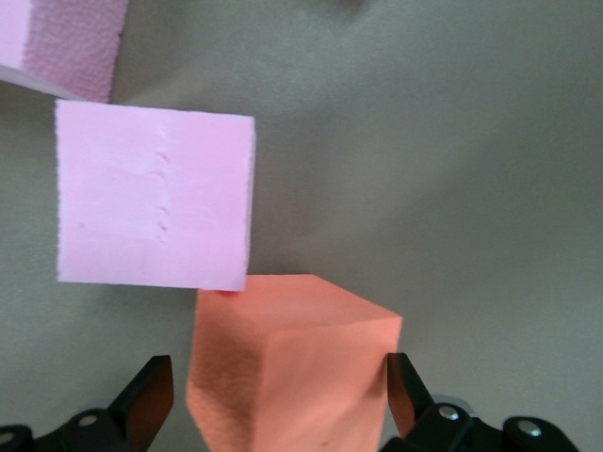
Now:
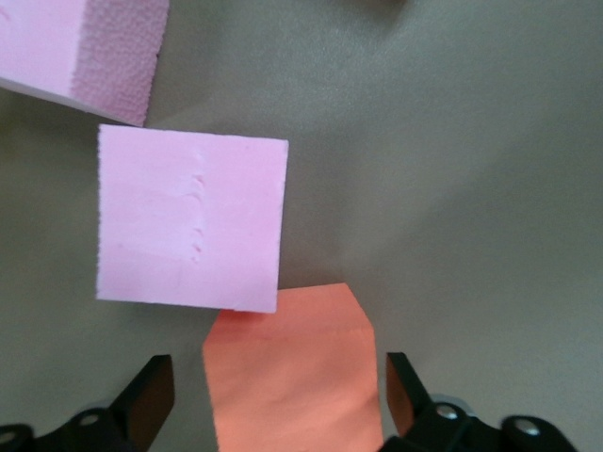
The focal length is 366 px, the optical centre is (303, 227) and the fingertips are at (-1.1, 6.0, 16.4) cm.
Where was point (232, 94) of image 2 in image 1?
[198, 76]
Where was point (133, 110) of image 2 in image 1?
[94, 90]
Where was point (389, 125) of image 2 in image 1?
[358, 109]
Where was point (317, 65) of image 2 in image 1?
[285, 48]
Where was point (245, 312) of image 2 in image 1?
[215, 294]
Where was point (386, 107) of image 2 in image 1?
[354, 91]
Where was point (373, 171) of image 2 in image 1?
[343, 155]
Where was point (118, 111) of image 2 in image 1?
[78, 90]
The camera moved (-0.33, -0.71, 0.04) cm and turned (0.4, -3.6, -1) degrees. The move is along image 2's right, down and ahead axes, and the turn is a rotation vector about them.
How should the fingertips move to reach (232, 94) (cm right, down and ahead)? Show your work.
In image 1: (198, 76)
Lens distortion: small
Without the rotation = (198, 76) rotated by (-0.4, 3.6, 1) degrees = (225, 80)
Disparity in y = 80 - 94 = -14 px
Pixels from centre = 80 - 227 = -147 px
Depth = (focal length * move down - pixels from centre * move ahead) / disparity = (366 * (-0.71) - (-147) * 0.04) / (-14) = (-259.86 - (-5.88)) / (-14) = -253.98 / (-14) = 18.1 cm
Right of the camera = (x - centre x) * depth / focal length = (232 - 303) * 18.1 / 366 = -3.5 cm
Down from the camera = (y - centre y) * depth / focal length = (94 - 227) * 18.1 / 366 = -6.6 cm
Offset = (right, down, depth) - fingertips = (-3.5, -6.6, 18.1) - (-1.1, 6.0, 16.4) = (-2.4, -12.6, 1.7) cm
Would closing now pinch that exact spot? no
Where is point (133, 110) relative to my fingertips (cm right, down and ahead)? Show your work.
In image 1: (94, 90)
Lens distortion: small
Without the rotation = (94, 90) rotated by (-0.4, 3.6, 1) degrees = (126, 94)
Disparity in y = 94 - 110 = -16 px
Pixels from centre = 94 - 227 = -133 px
Depth = (focal length * move down - pixels from centre * move ahead) / disparity = (366 * (-0.71) - (-133) * 0.04) / (-16) = (-259.86 - (-5.32)) / (-16) = -254.54 / (-16) = 15.9 cm
Right of the camera = (x - centre x) * depth / focal length = (133 - 303) * 15.9 / 366 = -7.4 cm
Down from the camera = (y - centre y) * depth / focal length = (110 - 227) * 15.9 / 366 = -5.1 cm
Offset = (right, down, depth) - fingertips = (-7.4, -5.1, 15.9) - (-1.1, 6.0, 16.4) = (-6.3, -11.1, -0.5) cm
Would closing now pinch that exact spot? no
